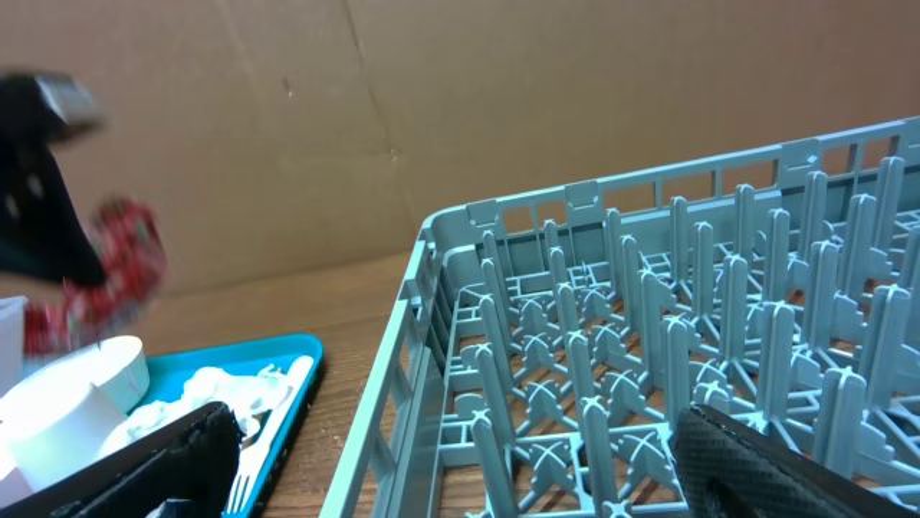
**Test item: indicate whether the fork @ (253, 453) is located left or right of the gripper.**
The answer is left.

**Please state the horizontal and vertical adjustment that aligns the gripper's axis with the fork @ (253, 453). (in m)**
Go 0.154 m to the left and 0.209 m down.

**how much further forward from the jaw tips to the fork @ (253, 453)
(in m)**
0.184 m along the approach axis.

